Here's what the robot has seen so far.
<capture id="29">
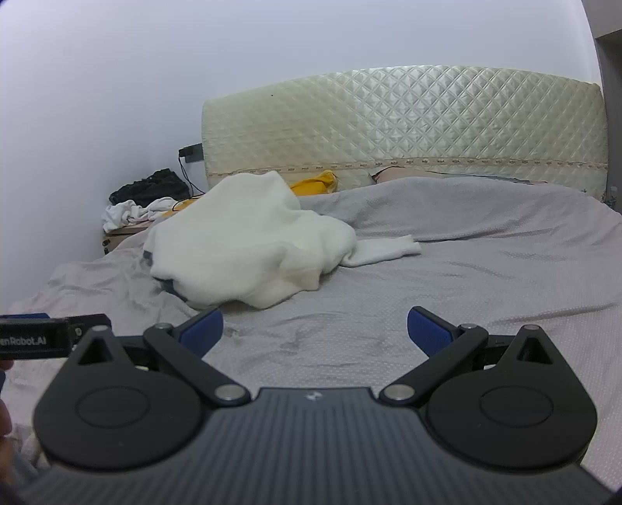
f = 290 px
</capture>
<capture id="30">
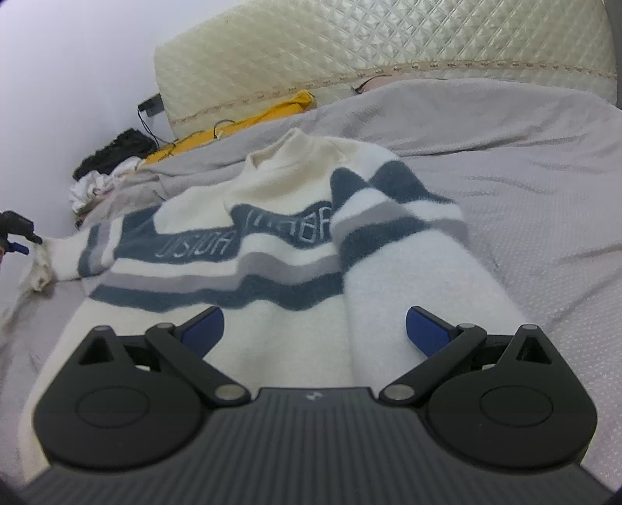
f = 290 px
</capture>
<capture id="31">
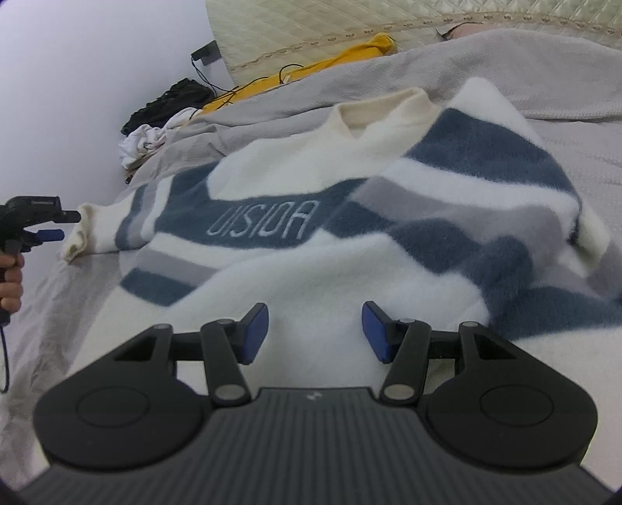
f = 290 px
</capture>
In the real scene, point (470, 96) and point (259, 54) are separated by 31 inches, point to point.
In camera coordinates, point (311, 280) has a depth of 7 inches.
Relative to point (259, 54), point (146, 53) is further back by 8 inches.
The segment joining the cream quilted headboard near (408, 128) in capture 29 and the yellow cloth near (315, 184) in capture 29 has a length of 16 inches.
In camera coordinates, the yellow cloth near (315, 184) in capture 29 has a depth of 40 inches.
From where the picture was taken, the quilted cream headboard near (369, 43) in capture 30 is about 28 inches away.
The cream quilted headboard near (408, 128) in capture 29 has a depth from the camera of 37 inches.
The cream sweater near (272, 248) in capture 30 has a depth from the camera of 12 inches.
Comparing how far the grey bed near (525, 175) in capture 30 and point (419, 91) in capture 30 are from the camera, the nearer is the grey bed near (525, 175) in capture 30.
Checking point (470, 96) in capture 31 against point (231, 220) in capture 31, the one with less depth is point (470, 96) in capture 31.
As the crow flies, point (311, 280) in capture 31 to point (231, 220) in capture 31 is 7 inches.
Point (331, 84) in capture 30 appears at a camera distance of 32 inches.
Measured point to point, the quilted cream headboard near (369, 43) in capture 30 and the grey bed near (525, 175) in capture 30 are 25 inches apart.
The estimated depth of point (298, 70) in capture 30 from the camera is 32 inches.
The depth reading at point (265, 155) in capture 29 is 44 inches.
